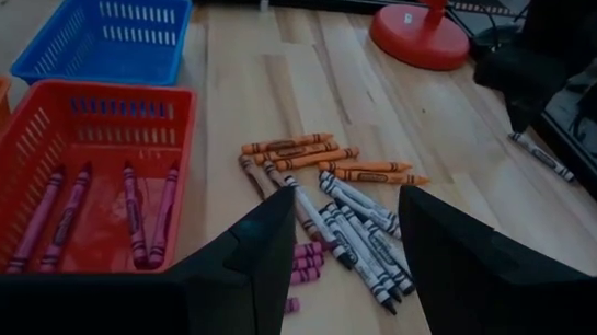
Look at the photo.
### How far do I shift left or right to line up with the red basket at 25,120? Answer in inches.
8.0 left

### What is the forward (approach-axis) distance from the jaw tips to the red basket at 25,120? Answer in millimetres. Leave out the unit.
126

